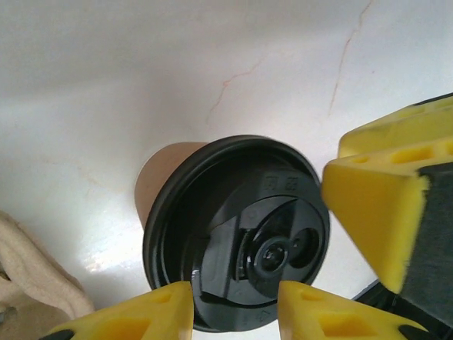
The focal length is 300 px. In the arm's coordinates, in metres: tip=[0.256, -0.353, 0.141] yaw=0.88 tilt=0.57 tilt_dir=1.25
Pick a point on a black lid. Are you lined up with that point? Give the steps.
Black lid: pixel (238, 225)
Going straight down, the gripper lands at: (212, 273)
Error right in the image ≈ 0.011 m
Error up in the image ≈ 0.015 m
Image right, in the arm's axes = (cos(yaw), sin(yaw)) = (cos(0.88), sin(0.88)) = (0.637, 0.771)
Image up, in the arm's axes = (-sin(yaw), cos(yaw)) = (-0.771, 0.637)
Move = error right × image right + error up × image up = 0.011 × (0.637, 0.771) + 0.015 × (-0.771, 0.637) = (-0.005, 0.018) m
Goal = tip + move = (0.256, -0.353) + (-0.005, 0.018) = (0.251, -0.335) m
Distance to move = √((-0.005)² + 0.018²) = 0.019 m
Lined up (within 0.02 m)? 0.019 < 0.02, so yes
